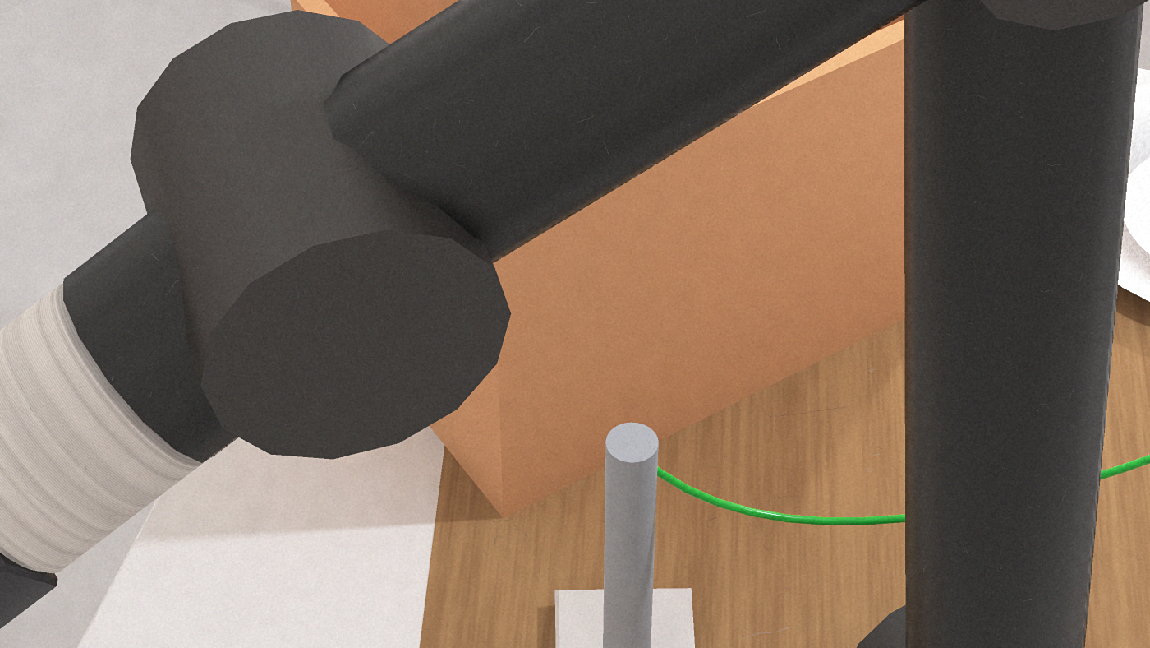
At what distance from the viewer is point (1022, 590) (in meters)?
0.943

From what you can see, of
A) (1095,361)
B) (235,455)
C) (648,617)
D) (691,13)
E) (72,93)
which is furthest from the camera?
(72,93)

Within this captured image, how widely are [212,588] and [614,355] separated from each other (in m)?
0.241

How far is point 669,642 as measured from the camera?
4.135 ft

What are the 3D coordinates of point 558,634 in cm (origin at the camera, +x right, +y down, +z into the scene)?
(-0.8, 15.6, 126.4)

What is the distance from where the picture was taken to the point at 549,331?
125.3 centimetres

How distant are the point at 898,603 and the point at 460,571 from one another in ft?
0.746

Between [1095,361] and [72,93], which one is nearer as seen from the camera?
[1095,361]

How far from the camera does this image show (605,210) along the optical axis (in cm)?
121.6

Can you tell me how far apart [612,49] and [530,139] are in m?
0.035

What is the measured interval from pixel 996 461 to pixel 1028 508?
3.0cm

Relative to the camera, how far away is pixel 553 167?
2.387 feet

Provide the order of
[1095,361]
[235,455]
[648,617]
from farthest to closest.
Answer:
[235,455] > [648,617] > [1095,361]

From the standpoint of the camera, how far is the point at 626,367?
4.297ft

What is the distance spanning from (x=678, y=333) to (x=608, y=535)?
0.185 meters

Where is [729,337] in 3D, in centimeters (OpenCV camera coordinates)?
(8.3, 0.7, 134.6)

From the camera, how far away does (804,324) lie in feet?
4.526

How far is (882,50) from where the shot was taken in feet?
4.135

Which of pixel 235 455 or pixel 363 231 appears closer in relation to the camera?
pixel 363 231

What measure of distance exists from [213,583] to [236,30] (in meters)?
0.587

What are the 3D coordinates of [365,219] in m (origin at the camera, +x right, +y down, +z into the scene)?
(-0.059, -0.030, 0.713)

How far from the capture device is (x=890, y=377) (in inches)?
55.26
